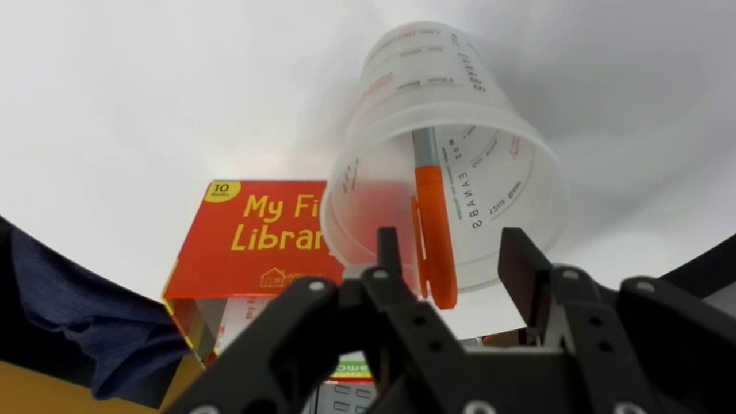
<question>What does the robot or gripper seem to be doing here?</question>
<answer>Reaching for a pen in a cup</answer>
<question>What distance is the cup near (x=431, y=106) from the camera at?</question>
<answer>~144mm</answer>
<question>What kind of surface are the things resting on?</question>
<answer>A smooth white surface</answer>
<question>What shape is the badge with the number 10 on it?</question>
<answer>Round, roughly oval</answer>
